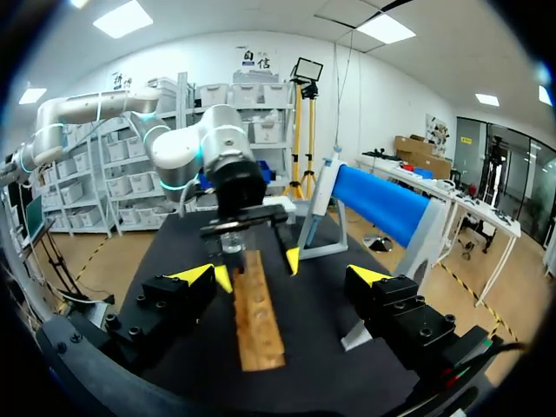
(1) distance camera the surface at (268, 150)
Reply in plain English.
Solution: About 2.37 metres from the camera.
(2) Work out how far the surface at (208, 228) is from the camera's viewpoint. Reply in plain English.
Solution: Its depth is about 0.24 metres.
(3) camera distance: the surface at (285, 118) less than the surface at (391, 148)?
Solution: Yep.
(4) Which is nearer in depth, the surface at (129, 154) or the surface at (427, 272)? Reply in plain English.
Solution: Closer: the surface at (427, 272)
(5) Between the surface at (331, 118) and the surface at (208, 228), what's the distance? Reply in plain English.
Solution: Around 2.62 metres, point to point.
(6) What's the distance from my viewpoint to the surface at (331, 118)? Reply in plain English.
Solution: Approximately 2.39 metres.
